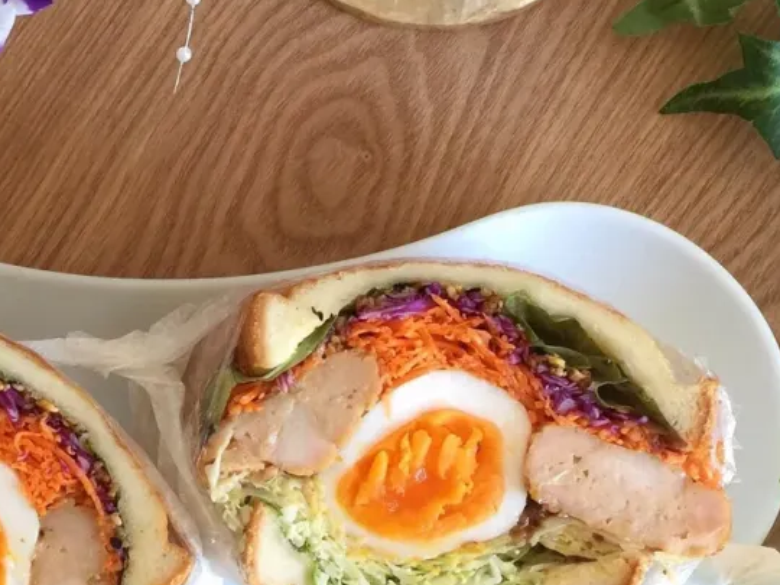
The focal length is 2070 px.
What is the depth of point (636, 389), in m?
0.45
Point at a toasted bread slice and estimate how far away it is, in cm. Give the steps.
Location: (607, 328)
Opposite edges: (256, 293), (715, 380)
Size in pixels = sqrt((715 - 256)^2 + (380 - 293)^2) = 467 px
Physical size: about 10.0 cm
Distance from the camera = focal length * physical size / size in pixels = 2070 * 10.0 / 467 = 44.3 cm
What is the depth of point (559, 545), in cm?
46.0
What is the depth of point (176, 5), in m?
0.48
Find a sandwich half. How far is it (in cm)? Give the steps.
Location: (454, 457)
Opposite edges: (185, 418), (727, 500)
Size in pixels = sqrt((727 - 185)^2 + (500 - 418)^2) = 548 px
Physical size: about 12.0 cm
Distance from the camera = focal length * physical size / size in pixels = 2070 * 12.0 / 548 = 45.3 cm
